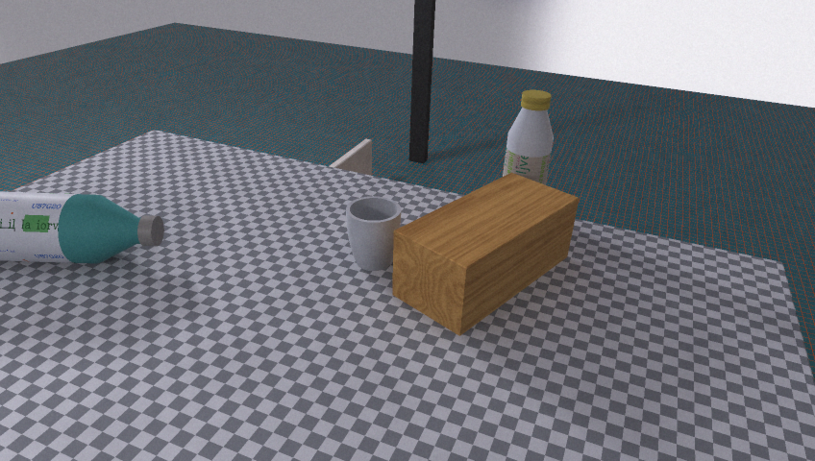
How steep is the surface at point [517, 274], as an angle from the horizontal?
About 90°.
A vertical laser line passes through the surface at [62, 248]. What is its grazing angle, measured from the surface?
About 3°.
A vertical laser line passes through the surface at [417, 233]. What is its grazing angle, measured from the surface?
About 90°.
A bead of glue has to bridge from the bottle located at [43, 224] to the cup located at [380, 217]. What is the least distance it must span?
About 18.5 cm.
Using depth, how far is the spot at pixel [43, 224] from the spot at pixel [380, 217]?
About 31.4 cm.
